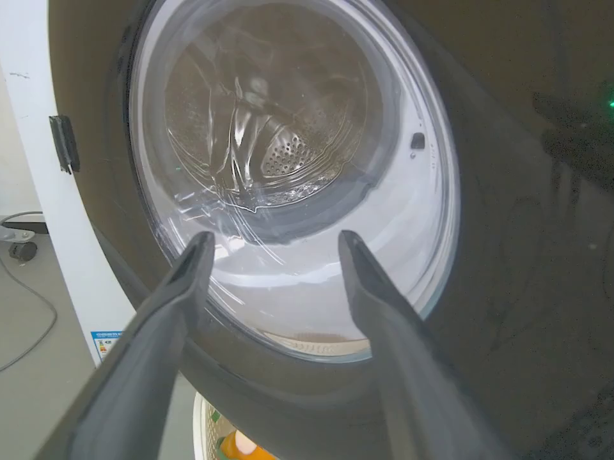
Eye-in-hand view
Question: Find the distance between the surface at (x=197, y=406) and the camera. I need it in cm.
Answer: Depth: 42.5 cm.

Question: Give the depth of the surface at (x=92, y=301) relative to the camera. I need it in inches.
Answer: 18.0 in from the camera.

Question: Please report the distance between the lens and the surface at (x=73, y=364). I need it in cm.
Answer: Estimated at 58.1 cm.

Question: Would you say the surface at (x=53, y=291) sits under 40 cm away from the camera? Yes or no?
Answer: no

